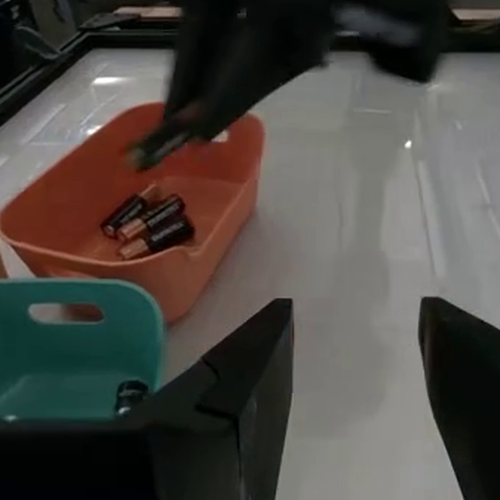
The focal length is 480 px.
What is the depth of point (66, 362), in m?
0.226
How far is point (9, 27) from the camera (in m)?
2.031
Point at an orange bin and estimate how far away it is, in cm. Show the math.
Location: (49, 220)
Opposite edges: (57, 163), (239, 230)
Apparent size = √((239 − 57)² + (230 − 163)²) = 194 px
Physical size ≈ 11.4 cm
Depth = focal length × physical size ÷ apparent size = 480 × 11.4 ÷ 194 = 28.2 cm
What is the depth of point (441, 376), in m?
0.091
